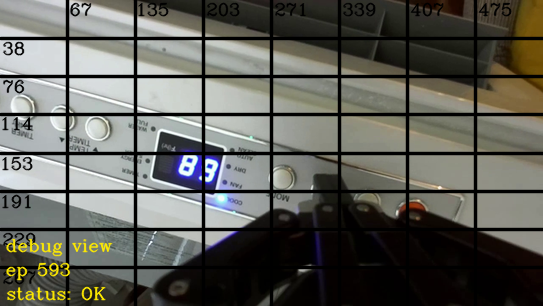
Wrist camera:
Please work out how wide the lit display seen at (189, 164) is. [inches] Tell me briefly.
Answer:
About 1.6 in across.
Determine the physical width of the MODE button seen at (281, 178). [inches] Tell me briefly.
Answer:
The MODE button seen at (281, 178): about 0.6 in.
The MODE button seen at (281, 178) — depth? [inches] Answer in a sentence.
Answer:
It's about 7.2 in away.
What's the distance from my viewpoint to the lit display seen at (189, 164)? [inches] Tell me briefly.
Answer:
7.4 in.
